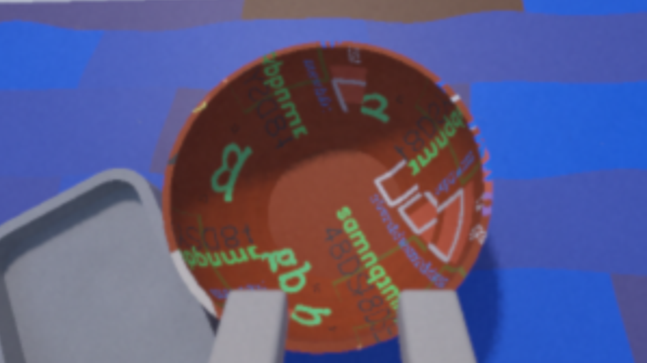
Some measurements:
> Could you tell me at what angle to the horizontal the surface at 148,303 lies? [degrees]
Roughly 0 degrees
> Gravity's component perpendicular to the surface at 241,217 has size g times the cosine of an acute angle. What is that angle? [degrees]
Roughly 46 degrees
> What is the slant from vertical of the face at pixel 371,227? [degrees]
Roughly 90 degrees
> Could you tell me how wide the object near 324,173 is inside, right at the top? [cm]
Roughly 11.3cm
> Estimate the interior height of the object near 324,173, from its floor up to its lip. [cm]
Roughly 4.5cm
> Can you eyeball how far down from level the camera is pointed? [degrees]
Roughly 68 degrees
